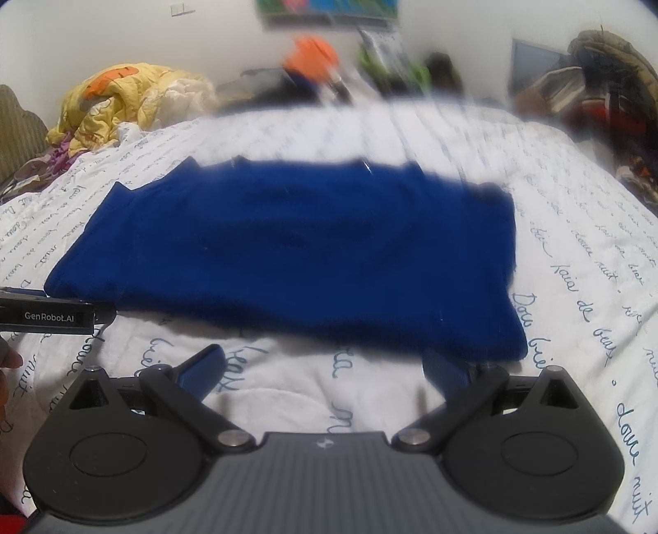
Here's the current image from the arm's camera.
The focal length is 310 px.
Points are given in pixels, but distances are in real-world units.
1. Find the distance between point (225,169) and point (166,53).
about 2055 millimetres
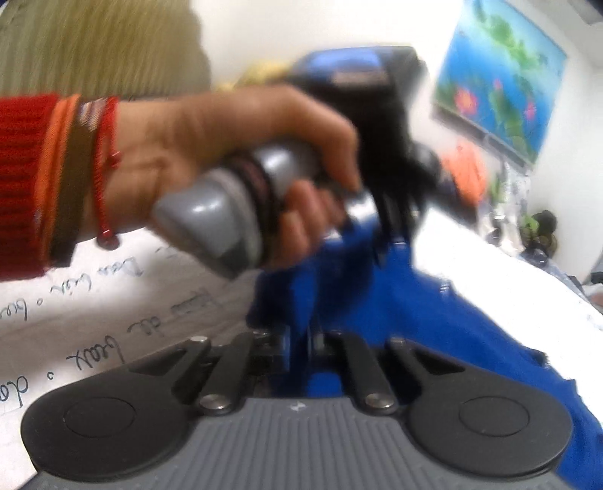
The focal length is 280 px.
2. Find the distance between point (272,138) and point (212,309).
about 120 millimetres
